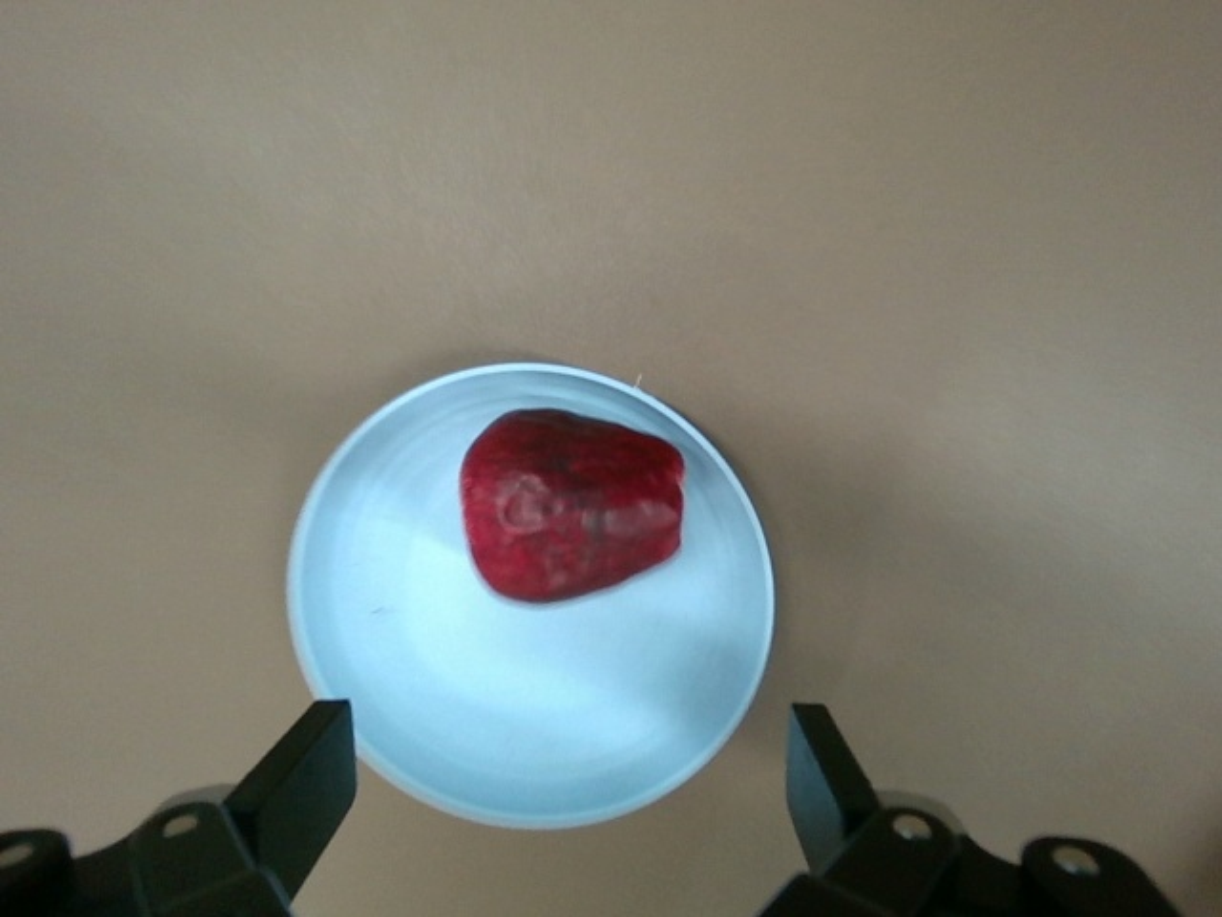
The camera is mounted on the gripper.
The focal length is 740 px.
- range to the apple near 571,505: 0.246 m
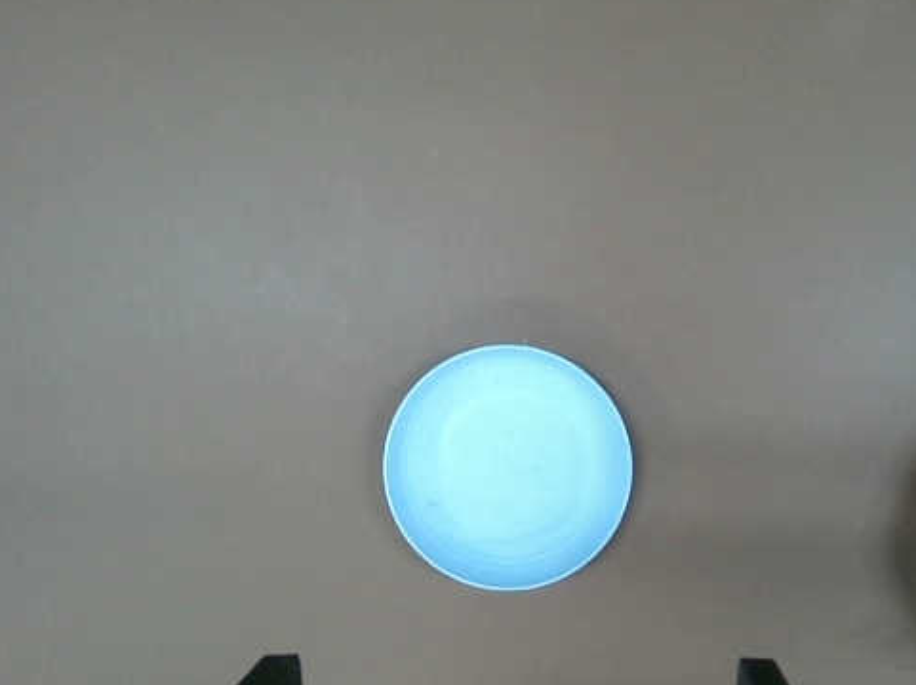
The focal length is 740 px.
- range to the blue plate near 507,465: 0.605 m
